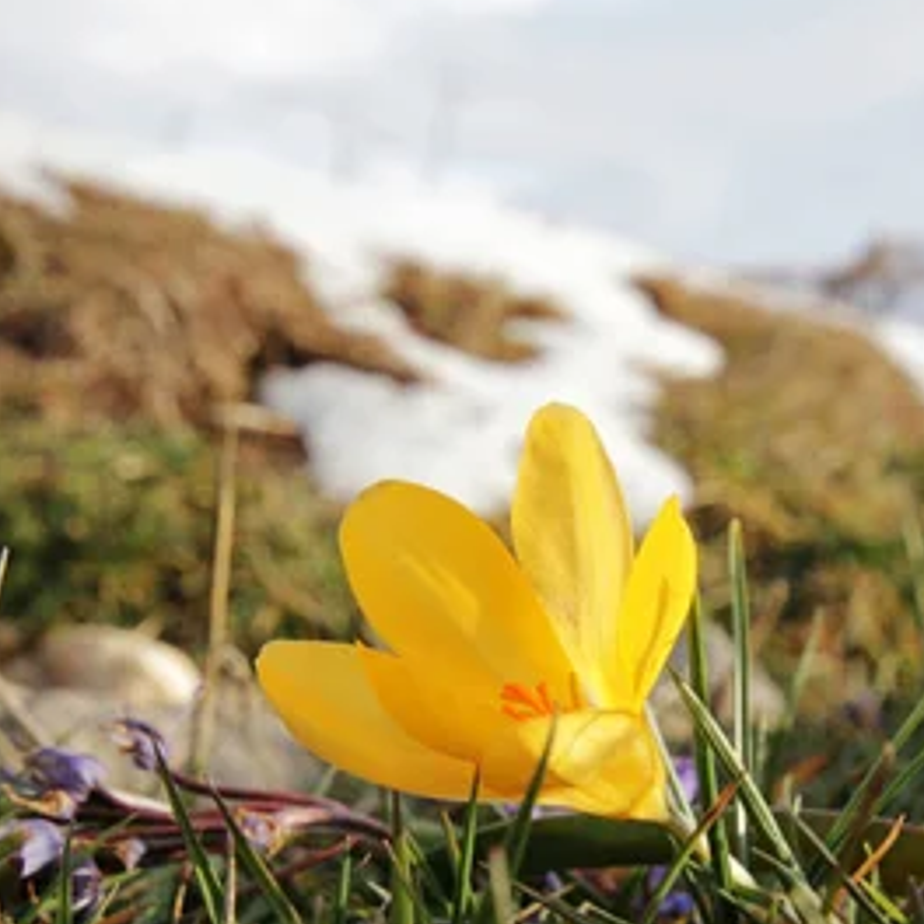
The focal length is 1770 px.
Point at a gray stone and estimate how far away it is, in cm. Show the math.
Location: (110, 666)
Opposite edges: (26, 656), (197, 680)
Span in pixels = √((197 − 26)² + (680 − 656)²) = 173 px
Physical span ≈ 5.4 cm
Distance from the camera = focal length × physical span ÷ span in pixels = 1770 × 5.4 ÷ 173 = 55.2 cm
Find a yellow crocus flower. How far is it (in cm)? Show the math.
Location: (502, 638)
Opposite edges: (299, 740), (694, 540)
Span in pixels = √((694 − 299)² + (740 − 540)²) = 443 px
Physical span ≈ 5.3 cm
Distance from the camera = focal length × physical span ÷ span in pixels = 1770 × 5.3 ÷ 443 = 21.2 cm
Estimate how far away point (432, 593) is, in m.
0.21
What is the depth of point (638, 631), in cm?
21.4
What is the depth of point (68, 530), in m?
0.71
